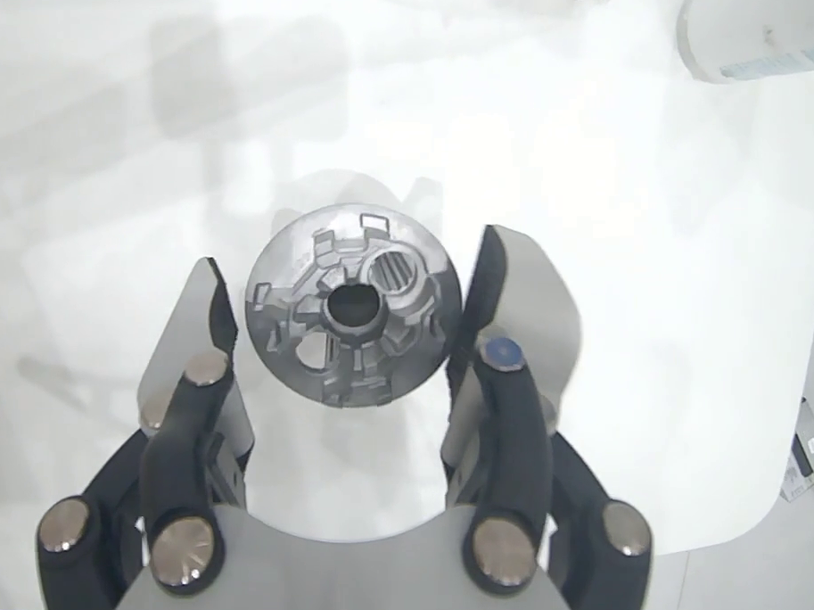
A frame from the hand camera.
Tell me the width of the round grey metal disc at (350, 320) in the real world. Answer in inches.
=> 2.1in
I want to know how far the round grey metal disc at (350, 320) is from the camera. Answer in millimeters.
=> 109mm
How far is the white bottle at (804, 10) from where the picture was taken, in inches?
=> 3.9in
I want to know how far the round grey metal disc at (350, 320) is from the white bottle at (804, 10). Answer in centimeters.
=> 14.6cm
